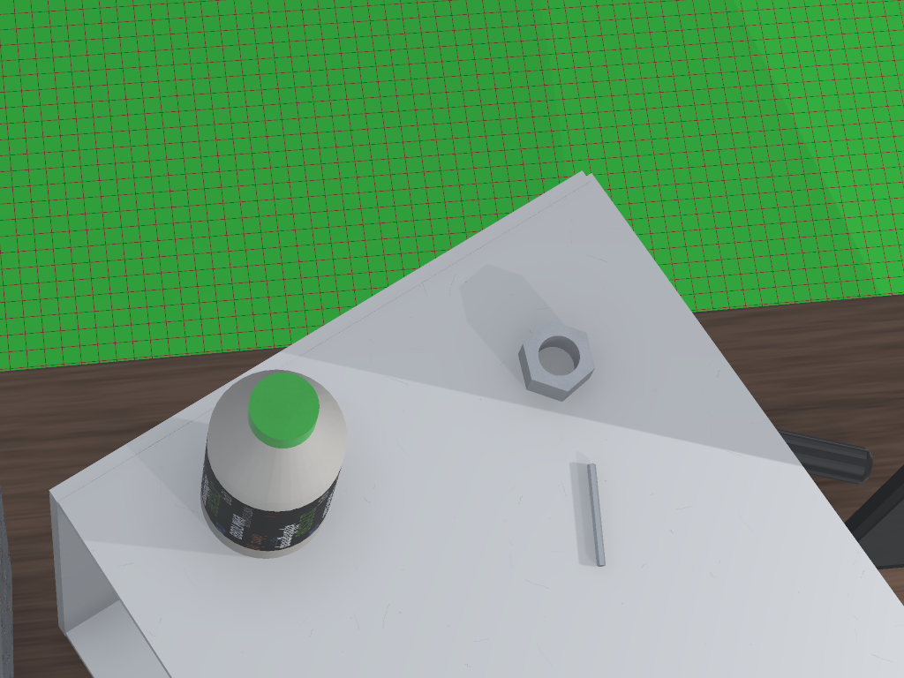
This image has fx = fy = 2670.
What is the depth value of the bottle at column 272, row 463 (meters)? Approx. 1.15 m.
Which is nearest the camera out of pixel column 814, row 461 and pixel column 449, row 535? Pixel column 449, row 535.
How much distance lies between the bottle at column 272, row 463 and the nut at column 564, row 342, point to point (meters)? Approx. 0.21 m.
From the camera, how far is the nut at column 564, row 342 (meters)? Approx. 1.30 m.
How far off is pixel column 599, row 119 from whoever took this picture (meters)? Approx. 2.61 m.
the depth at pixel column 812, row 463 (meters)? Approx. 1.60 m.
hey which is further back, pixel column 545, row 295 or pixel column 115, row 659 Pixel column 115, row 659.
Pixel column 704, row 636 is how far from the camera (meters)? Approx. 1.28 m.
